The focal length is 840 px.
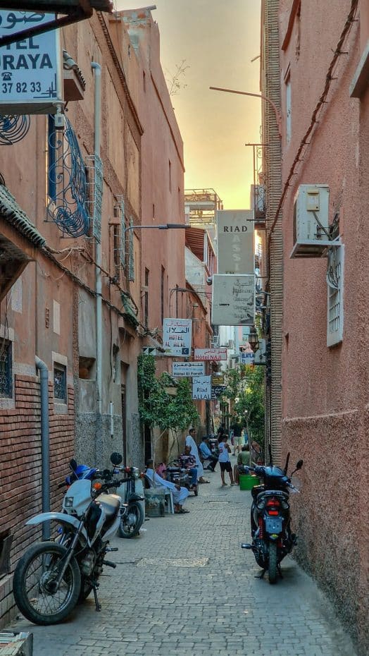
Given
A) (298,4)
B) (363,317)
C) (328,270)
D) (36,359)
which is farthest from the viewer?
(298,4)

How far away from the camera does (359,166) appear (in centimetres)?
652

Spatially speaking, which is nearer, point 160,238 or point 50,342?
point 50,342

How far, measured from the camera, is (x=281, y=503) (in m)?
9.89

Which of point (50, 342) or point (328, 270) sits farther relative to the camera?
point (50, 342)

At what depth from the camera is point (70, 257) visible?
491 inches

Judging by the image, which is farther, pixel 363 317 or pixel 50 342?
pixel 50 342

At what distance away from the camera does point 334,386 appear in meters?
8.12

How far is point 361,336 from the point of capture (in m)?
6.42

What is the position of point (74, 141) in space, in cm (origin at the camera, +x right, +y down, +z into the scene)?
(-141, -239, 1073)

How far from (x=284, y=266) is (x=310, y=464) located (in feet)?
16.4

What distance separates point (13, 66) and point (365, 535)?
4.69 meters

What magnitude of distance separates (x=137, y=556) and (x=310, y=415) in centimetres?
380

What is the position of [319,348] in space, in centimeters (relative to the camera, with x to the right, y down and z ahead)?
(149, 23, 924)

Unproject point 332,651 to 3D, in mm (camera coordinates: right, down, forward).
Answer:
(1202, 2618, 6773)

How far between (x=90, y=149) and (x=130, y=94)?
6.07 m

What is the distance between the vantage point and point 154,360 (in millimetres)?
22469

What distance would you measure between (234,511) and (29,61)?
13303mm

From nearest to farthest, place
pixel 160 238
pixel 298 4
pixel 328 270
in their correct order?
1. pixel 328 270
2. pixel 298 4
3. pixel 160 238

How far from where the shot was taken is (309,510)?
9.58 m

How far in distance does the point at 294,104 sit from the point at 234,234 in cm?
1092

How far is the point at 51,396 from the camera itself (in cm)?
1041

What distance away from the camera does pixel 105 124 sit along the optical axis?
16.8m
